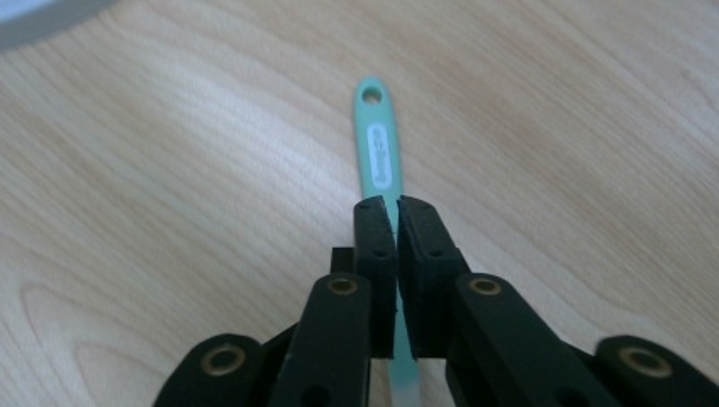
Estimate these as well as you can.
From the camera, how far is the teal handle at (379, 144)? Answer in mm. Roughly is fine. Approximately 135 mm
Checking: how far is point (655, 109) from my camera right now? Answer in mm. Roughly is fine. Approximately 145 mm
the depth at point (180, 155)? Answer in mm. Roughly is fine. Approximately 137 mm
